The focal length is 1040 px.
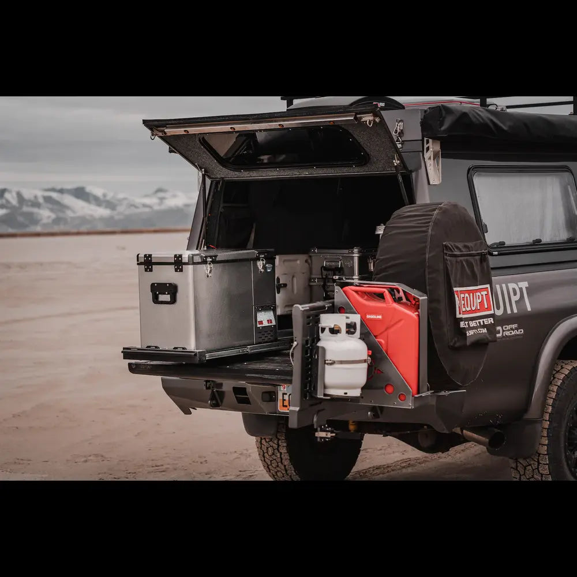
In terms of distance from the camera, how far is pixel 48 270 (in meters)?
23.7

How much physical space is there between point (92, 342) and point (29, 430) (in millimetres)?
4827

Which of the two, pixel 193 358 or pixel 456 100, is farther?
pixel 456 100

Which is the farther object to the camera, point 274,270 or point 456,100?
point 456,100

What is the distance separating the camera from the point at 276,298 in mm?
6141

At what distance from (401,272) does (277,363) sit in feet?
3.90

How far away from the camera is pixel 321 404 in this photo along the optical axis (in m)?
4.83

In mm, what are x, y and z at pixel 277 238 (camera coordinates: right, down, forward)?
(-71, -317, 6609)

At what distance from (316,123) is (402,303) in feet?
3.98

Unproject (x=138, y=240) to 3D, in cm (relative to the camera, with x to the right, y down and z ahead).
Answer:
(-549, -174, 3800)

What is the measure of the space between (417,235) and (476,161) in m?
1.05

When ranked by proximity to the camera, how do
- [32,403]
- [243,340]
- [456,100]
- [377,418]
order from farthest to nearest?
[32,403]
[456,100]
[243,340]
[377,418]

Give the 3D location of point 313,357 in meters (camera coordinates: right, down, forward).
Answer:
(0.11, 0.31, 4.74)

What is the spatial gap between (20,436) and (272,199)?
9.40 ft

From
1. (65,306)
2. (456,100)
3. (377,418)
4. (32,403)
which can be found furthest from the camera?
(65,306)

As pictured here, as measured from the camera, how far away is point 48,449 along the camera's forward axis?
7512 millimetres

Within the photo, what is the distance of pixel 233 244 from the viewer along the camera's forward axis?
256 inches

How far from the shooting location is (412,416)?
16.2 feet

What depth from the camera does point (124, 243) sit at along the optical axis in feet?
118

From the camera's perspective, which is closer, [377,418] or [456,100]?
[377,418]

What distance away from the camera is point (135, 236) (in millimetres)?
42125

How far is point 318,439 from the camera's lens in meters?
6.08

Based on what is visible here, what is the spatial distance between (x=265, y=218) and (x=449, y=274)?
208cm
